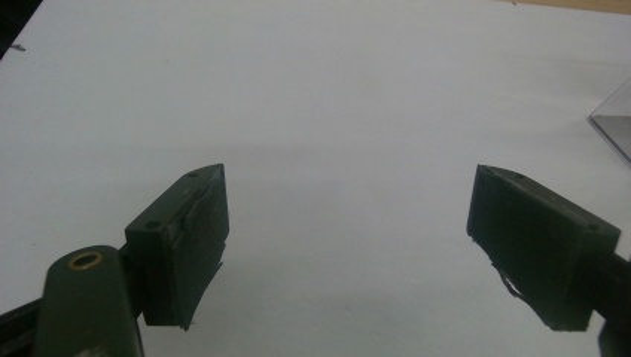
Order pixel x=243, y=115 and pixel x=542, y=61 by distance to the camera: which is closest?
Pixel x=243, y=115.
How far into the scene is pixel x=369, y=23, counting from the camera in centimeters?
26.0 cm.
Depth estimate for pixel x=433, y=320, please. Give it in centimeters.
12.4 cm.
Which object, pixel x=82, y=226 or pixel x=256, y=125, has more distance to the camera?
Pixel x=256, y=125.
